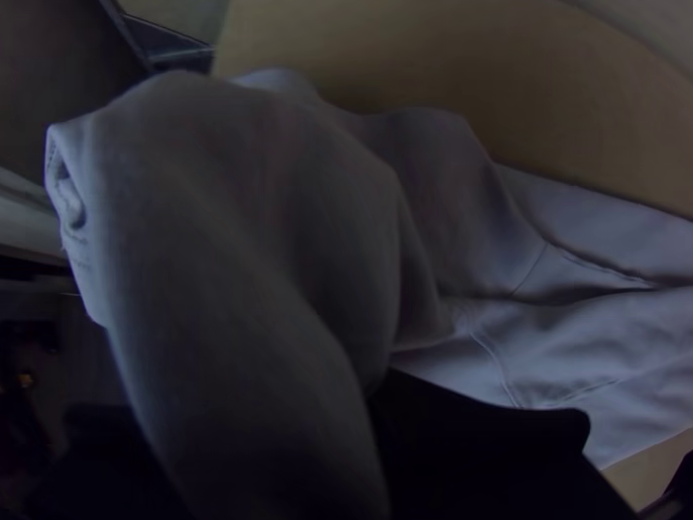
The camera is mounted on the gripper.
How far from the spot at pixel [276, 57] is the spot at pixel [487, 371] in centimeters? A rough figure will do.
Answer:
22 cm
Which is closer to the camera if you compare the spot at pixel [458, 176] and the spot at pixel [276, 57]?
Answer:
the spot at pixel [458, 176]
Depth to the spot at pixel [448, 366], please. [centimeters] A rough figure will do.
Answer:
15 cm
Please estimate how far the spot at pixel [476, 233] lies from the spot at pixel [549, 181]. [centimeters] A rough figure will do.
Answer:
8 cm
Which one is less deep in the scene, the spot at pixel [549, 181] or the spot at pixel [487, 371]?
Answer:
the spot at pixel [487, 371]
